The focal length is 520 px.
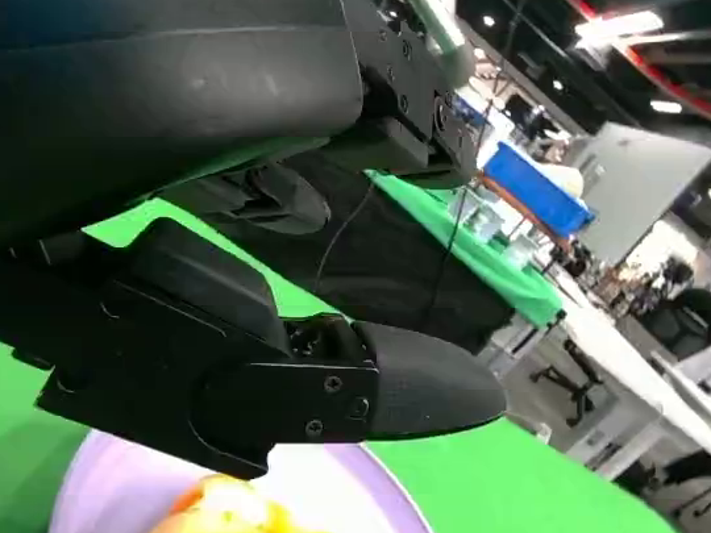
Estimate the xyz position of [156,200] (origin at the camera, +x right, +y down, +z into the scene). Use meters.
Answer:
(-0.178, -0.059, 0.470)

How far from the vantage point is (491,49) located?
5.803m

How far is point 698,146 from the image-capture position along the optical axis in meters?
1.182

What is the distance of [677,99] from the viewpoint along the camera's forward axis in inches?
222.54

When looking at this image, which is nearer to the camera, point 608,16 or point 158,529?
point 158,529

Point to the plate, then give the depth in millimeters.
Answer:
(399, 515), 293 millimeters

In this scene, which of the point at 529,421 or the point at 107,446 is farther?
the point at 529,421

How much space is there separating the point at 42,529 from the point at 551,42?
6.533 metres

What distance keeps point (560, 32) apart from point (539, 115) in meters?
0.925

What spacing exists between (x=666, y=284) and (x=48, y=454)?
17.577 feet

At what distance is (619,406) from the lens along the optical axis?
3.755 ft

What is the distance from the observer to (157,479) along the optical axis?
0.232m

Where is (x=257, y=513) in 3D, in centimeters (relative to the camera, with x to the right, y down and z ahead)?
(-3.9, 10.0, 21.0)

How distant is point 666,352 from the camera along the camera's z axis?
3113 mm

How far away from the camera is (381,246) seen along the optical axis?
94.9 centimetres

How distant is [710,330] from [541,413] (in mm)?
1120

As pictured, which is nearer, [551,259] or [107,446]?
[107,446]

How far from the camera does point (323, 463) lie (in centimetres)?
30.2
